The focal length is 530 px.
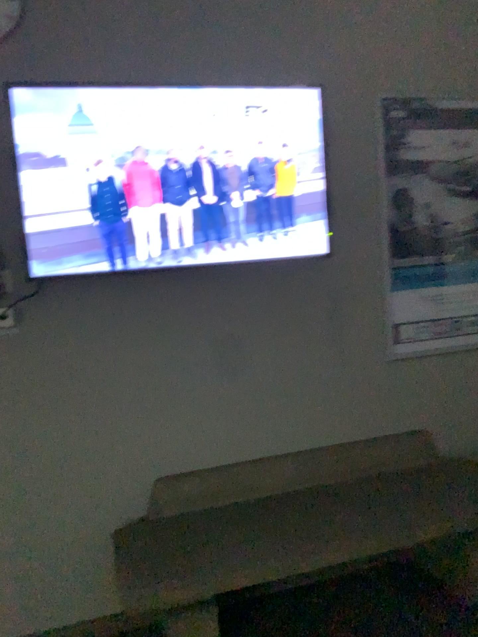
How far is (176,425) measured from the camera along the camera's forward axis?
2.27 meters

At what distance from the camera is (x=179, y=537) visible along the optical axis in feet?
6.55

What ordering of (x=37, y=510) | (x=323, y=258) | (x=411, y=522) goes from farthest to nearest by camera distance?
(x=323, y=258) → (x=37, y=510) → (x=411, y=522)

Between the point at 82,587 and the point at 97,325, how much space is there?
108 centimetres

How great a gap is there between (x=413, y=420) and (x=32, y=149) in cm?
206

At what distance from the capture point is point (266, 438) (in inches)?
93.8

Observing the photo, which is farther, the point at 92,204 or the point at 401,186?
the point at 401,186

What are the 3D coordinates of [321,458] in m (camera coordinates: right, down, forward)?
(0.38, 0.66, 2.41)

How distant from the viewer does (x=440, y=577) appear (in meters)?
2.30

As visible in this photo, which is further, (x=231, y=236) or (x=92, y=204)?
(x=231, y=236)

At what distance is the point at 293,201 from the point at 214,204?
35 centimetres

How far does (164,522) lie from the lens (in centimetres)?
214

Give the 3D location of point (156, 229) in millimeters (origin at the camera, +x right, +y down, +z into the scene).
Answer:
(-322, -328, 2111)

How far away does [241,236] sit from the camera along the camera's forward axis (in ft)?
7.35

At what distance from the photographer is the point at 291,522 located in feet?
6.75

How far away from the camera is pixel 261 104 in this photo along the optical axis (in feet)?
7.21

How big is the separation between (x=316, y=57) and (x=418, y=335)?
4.44ft

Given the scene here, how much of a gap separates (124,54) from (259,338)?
1276 millimetres

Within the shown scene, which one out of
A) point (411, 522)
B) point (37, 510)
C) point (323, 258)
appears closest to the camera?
point (411, 522)

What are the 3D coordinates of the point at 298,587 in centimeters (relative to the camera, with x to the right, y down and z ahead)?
(27, 121, 234)

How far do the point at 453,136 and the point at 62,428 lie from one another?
2202mm

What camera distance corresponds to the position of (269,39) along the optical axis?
2.28 metres

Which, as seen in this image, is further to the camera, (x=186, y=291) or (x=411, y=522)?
(x=186, y=291)
